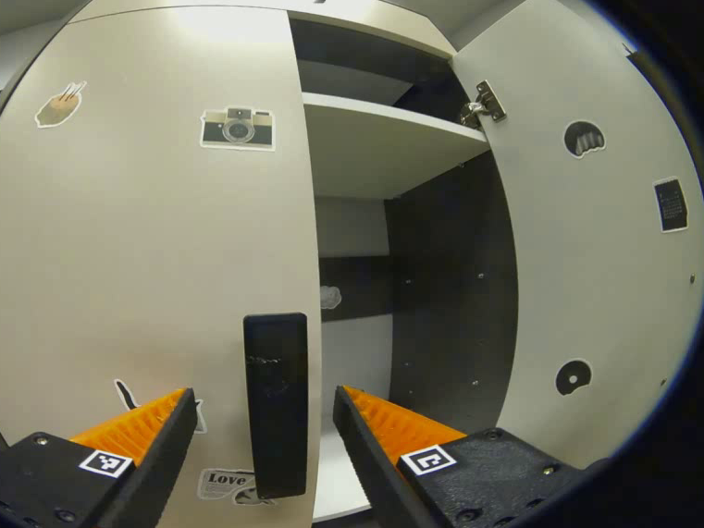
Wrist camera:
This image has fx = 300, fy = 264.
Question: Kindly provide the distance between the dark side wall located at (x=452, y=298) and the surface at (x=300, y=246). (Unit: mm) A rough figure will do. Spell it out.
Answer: three hundred ten millimetres

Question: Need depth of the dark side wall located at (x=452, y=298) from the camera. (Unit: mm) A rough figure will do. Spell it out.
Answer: four hundred twenty-one millimetres

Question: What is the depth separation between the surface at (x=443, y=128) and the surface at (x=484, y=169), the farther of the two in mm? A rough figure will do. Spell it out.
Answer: sixty-one millimetres

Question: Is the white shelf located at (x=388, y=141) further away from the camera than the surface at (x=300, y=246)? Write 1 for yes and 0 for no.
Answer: 1

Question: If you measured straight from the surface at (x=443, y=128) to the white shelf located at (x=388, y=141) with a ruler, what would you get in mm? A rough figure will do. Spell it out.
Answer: sixty-five millimetres

